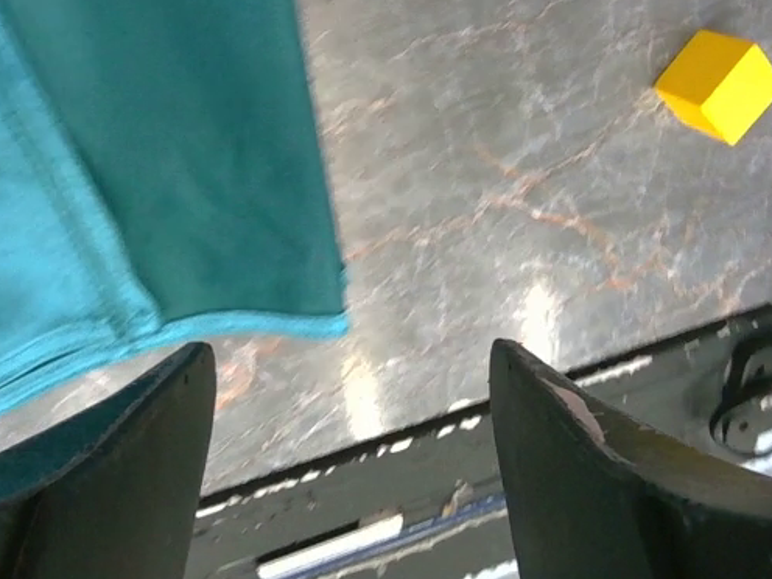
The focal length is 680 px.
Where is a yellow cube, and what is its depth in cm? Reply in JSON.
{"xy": [719, 84], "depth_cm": 22.0}
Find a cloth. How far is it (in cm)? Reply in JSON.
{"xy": [5, 171], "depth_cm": 18.1}
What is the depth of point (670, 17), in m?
0.23
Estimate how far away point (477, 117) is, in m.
0.23
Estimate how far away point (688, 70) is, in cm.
23.2
